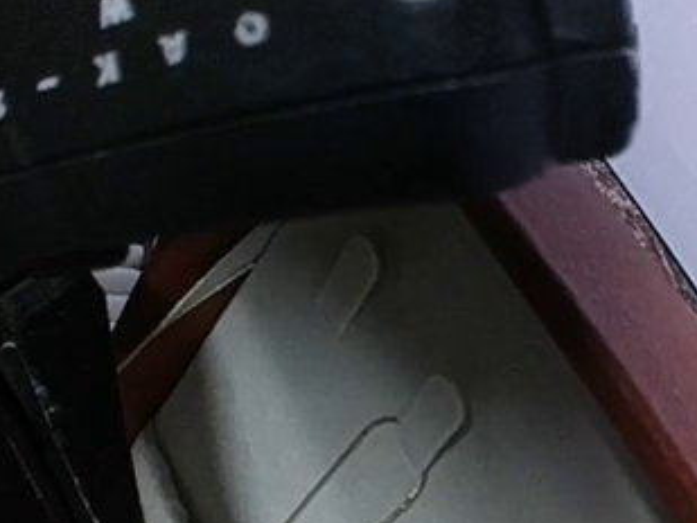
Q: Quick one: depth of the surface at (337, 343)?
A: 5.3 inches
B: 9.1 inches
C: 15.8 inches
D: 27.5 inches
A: A
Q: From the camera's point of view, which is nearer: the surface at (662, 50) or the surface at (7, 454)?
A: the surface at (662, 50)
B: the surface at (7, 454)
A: B
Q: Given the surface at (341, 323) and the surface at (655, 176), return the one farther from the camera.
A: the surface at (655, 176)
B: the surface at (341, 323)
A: A
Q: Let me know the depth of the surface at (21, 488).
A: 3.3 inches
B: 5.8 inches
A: A
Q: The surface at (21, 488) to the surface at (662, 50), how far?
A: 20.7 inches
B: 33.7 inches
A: A
